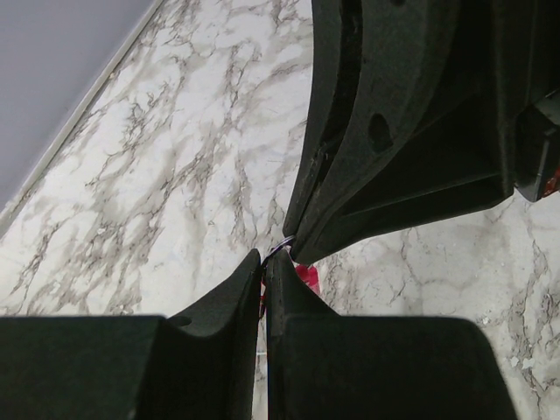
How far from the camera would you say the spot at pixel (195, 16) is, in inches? 23.3 inches
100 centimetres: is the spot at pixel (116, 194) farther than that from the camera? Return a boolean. false
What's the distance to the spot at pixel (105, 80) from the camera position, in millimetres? 569 millimetres
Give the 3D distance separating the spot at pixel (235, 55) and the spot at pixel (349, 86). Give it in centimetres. 49.9 centimetres
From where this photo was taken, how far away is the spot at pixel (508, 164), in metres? 0.093 metres
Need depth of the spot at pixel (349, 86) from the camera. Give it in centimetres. 8.7 centimetres
